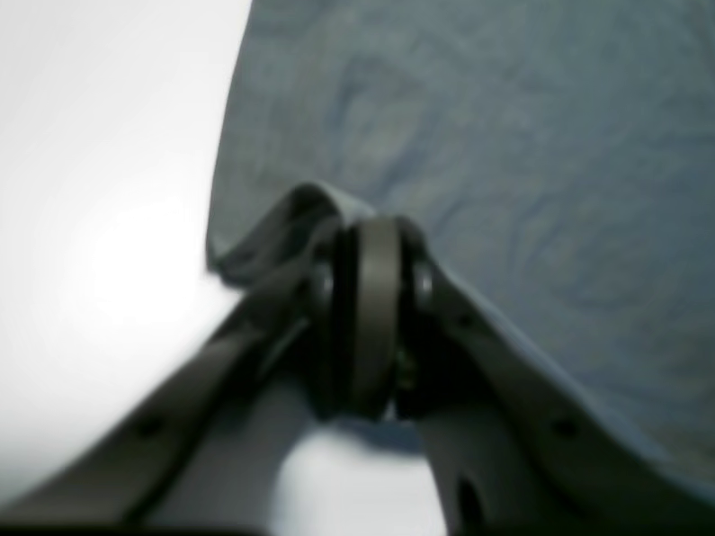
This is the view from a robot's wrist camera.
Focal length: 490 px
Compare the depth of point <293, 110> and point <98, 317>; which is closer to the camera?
point <98, 317>
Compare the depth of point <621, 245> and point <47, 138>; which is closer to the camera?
point <47, 138>
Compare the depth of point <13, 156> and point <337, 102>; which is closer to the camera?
point <13, 156>
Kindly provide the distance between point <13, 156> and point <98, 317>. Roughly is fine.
approximately 59 mm
